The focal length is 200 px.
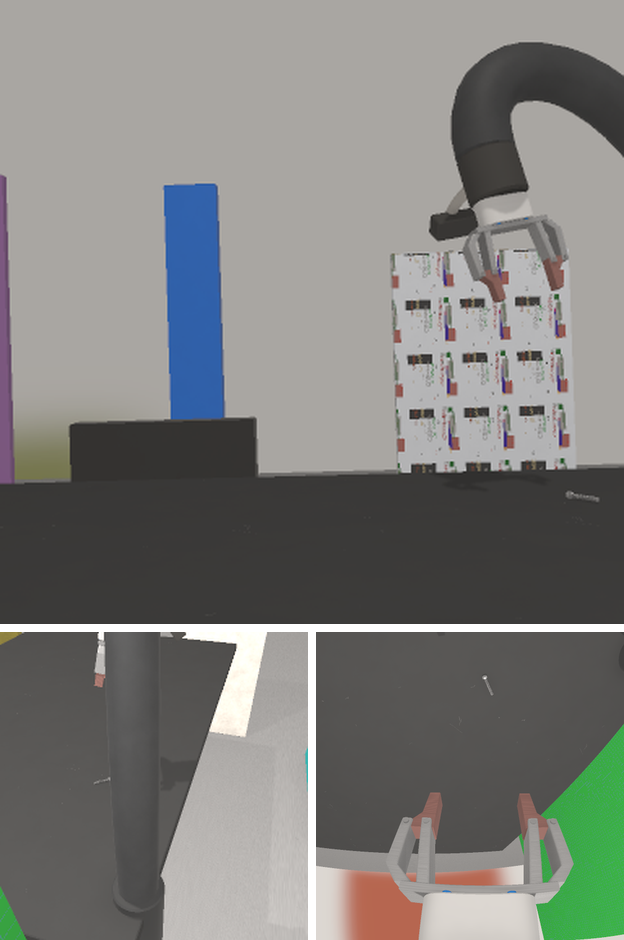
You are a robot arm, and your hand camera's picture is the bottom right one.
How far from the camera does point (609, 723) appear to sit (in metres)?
0.40

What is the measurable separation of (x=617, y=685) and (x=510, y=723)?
0.26 m

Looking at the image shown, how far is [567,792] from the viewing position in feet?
2.59

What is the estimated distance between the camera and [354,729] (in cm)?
34.2

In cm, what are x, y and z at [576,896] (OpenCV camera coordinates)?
(42.2, 45.0, 65.8)

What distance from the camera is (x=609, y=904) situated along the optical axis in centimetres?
49.8

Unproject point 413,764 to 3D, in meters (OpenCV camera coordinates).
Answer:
(-0.128, -0.048, 0.445)

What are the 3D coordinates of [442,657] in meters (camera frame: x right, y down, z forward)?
(-0.045, -0.194, 0.264)

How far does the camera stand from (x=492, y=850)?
3.335 ft

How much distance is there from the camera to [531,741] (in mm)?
432

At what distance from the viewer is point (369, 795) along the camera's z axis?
0.51m

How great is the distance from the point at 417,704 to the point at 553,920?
100.6 centimetres

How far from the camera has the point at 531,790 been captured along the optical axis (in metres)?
0.60

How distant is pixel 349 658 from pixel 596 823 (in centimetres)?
81.8

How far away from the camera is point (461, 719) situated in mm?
365
